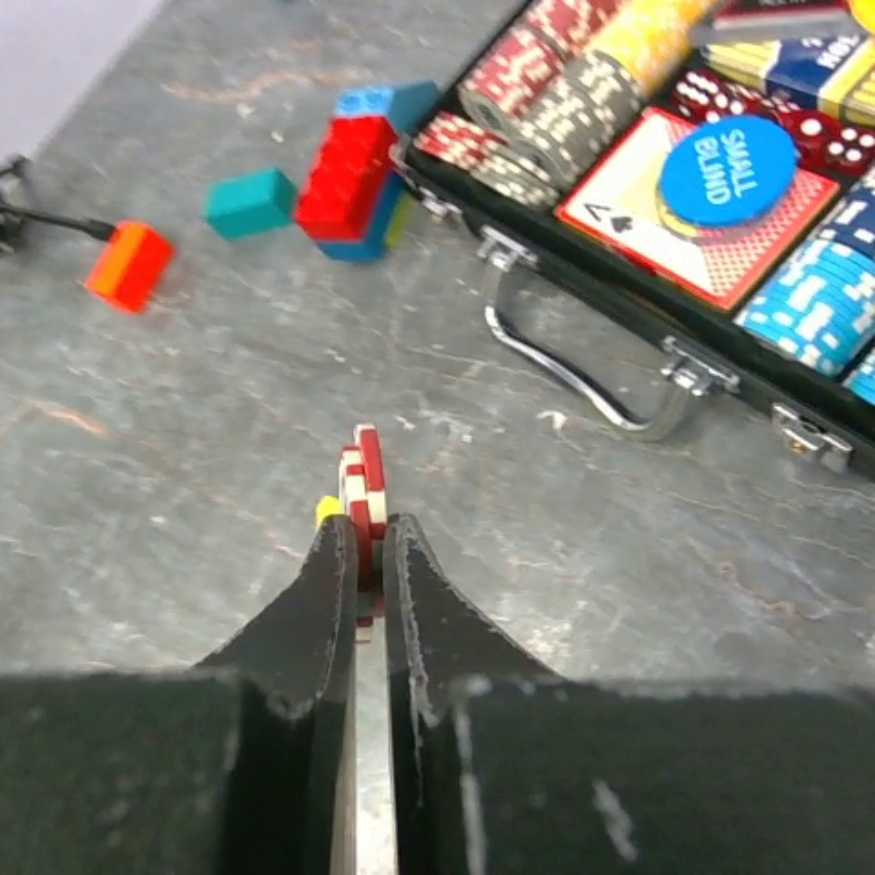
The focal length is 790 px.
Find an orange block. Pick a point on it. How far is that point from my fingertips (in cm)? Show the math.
Where the fingertips would meet: pixel (376, 531), depth ≈ 14.9 cm
Orange block: pixel (137, 254), depth ≈ 49.1 cm
Forward = object depth - fingertip depth = 49.1 - 14.9 = 34.2 cm
Right of the fingertips ≈ -15.2 cm
Down from the fingertips ≈ -13.4 cm
Total distance = √(forward² + right² + down²) = √(34.2² + (-15.2)² + (-13.4)²) = 39.8 cm
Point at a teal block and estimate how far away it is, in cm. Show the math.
Location: (248, 205)
Opposite edges: (242, 175), (258, 233)
Size in pixels = √((258 - 242)² + (233 - 175)²) = 60 px
Physical size ≈ 3.4 cm
Depth = focal length · physical size / size in pixels = 790 · 3.4 / 60 = 44.8 cm
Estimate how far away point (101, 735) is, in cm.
3.2
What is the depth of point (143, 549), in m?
0.426
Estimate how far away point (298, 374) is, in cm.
42.4
